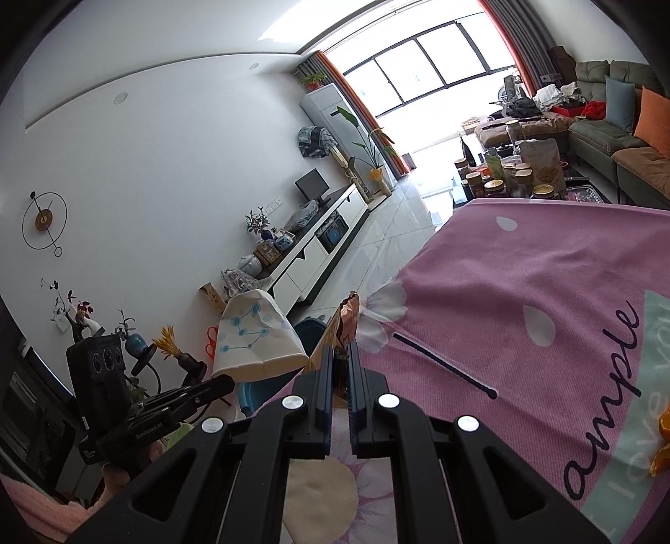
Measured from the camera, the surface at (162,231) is 142 cm away.
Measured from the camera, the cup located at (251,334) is 22 cm away.
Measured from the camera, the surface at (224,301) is 160 cm away.
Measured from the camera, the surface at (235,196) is 189 cm away.
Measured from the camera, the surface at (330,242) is 213 cm away.
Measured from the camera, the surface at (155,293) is 135 cm away.
